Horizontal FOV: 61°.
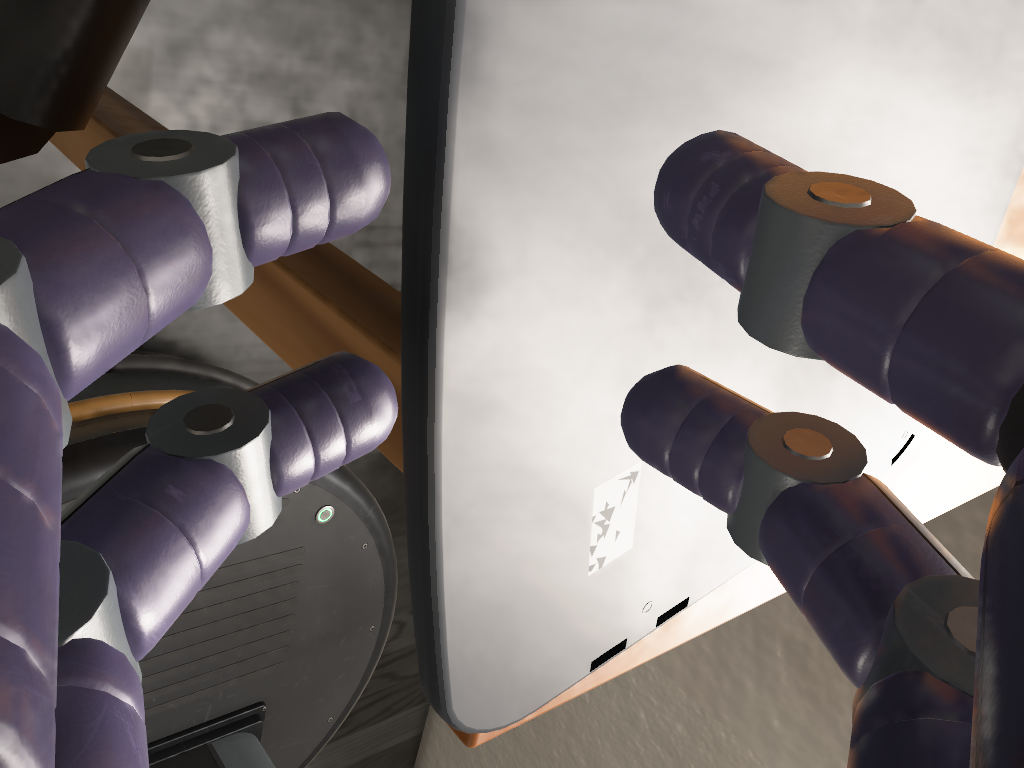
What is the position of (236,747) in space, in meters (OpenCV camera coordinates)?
(-0.287, 0.379, 0.907)

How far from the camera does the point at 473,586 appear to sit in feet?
0.709

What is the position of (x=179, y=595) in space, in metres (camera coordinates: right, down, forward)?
(-0.047, 0.030, 0.122)

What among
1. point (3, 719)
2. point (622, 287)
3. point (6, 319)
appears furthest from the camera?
point (622, 287)

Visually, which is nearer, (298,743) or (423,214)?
(423,214)

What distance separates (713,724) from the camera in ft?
3.835

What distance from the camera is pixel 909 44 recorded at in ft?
0.755

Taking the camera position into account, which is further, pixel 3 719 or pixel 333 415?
pixel 333 415

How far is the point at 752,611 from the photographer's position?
1.102 metres

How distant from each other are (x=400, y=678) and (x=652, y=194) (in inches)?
59.58

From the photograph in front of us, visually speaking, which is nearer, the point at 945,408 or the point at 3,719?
the point at 3,719

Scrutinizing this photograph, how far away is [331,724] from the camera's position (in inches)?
41.64

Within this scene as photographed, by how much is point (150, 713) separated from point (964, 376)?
92.3cm

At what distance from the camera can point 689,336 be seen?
8.93 inches

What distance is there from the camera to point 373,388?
0.511 feet

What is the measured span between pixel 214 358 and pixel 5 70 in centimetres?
90.4

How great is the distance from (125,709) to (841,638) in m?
0.092

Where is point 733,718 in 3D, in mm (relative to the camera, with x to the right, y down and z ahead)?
(291, 439, 1143)

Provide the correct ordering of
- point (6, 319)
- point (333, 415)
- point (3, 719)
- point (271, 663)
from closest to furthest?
point (3, 719) → point (6, 319) → point (333, 415) → point (271, 663)

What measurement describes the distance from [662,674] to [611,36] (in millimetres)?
1181

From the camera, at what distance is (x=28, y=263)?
0.090 m

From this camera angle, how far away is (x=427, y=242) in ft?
0.524

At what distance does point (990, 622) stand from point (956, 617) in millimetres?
52
